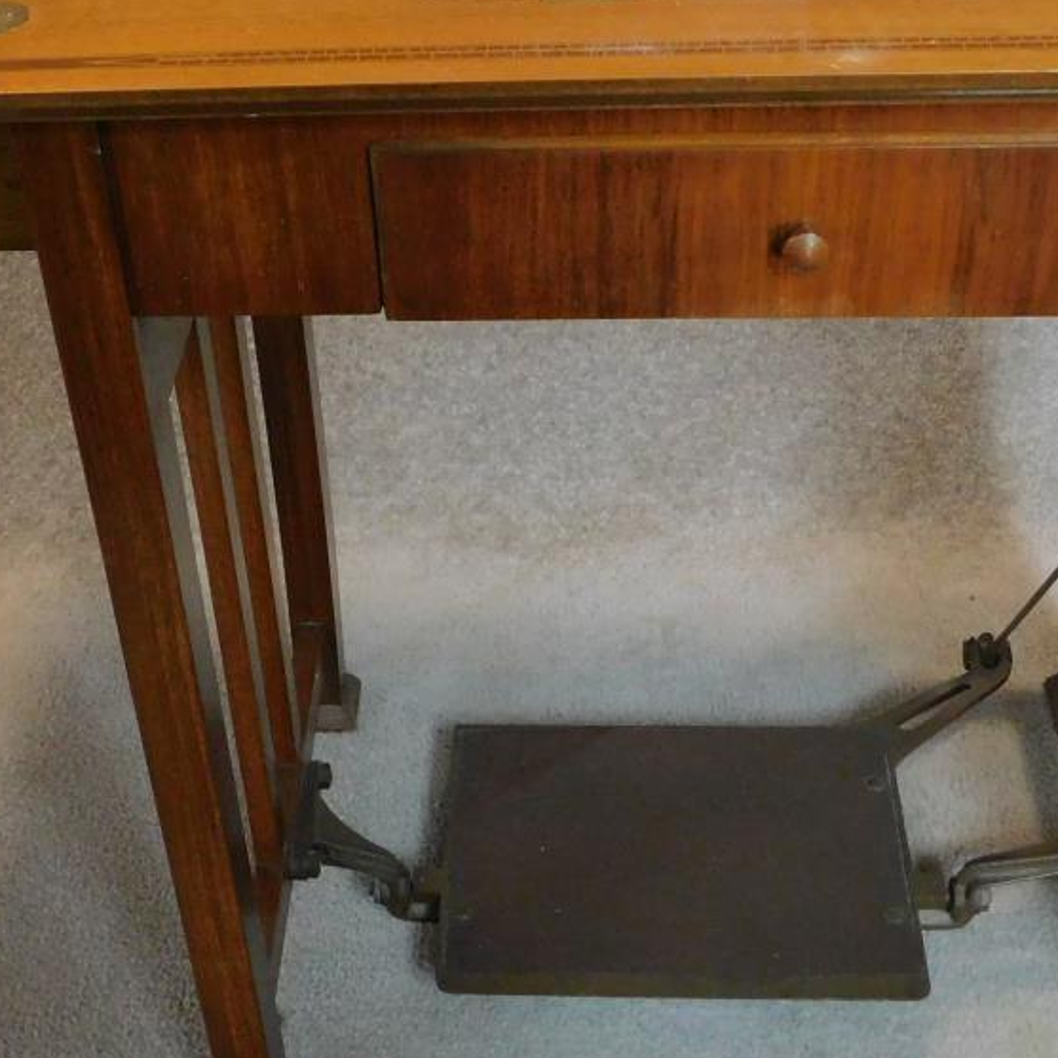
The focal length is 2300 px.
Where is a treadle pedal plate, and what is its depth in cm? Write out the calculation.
Pixel: (679, 863)
Edge pixels: (445, 851), (912, 880)
Apparent size = √((912 - 445)² + (880 - 851)²) = 468 px
True size ≈ 32.6 cm
Depth = focal length · true size / apparent size = 2300 · 32.6 / 468 = 160.2 cm
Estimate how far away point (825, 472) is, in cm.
191.5
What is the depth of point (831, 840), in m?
1.610
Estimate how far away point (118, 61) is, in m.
1.007
